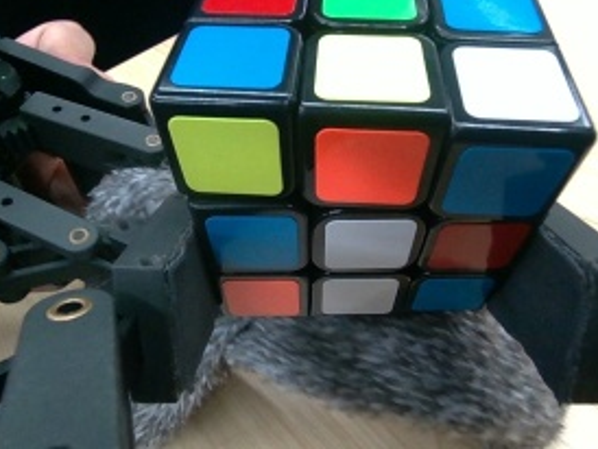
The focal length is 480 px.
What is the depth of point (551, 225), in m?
0.081
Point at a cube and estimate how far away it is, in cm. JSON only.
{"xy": [367, 131], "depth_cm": 6.5}
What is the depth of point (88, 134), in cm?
15.2
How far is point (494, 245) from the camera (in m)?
0.084
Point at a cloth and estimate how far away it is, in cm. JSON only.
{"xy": [378, 360], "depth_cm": 15.1}
